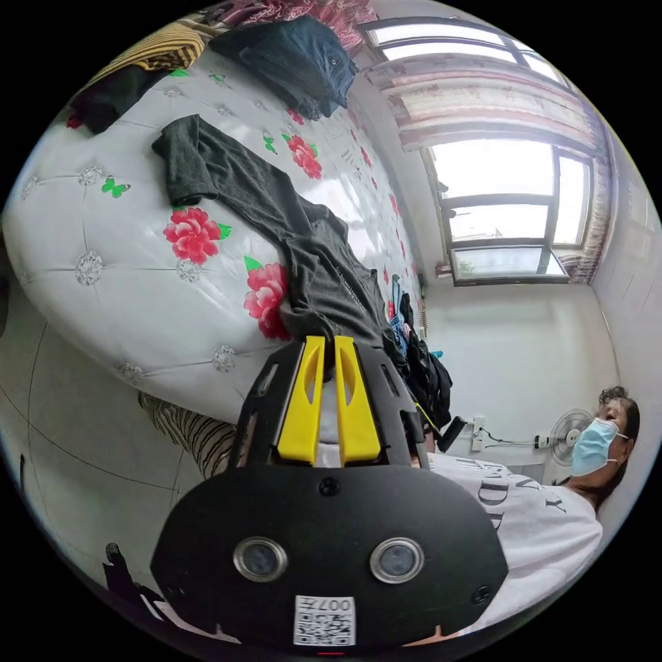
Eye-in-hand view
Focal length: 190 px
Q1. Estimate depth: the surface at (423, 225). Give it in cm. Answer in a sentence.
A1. The camera sees the surface at (423, 225) at a depth of 168.3 centimetres.

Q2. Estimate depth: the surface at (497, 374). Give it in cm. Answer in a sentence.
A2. The camera sees the surface at (497, 374) at a depth of 146.3 centimetres.

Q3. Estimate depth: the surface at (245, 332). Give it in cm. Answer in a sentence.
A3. The camera sees the surface at (245, 332) at a depth of 24.9 centimetres.

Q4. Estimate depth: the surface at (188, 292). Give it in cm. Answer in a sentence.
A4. The camera sees the surface at (188, 292) at a depth of 18.1 centimetres.

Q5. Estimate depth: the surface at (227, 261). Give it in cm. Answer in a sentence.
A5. The camera sees the surface at (227, 261) at a depth of 22.8 centimetres.

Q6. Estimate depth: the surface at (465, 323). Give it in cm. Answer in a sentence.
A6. The camera sees the surface at (465, 323) at a depth of 188.2 centimetres.

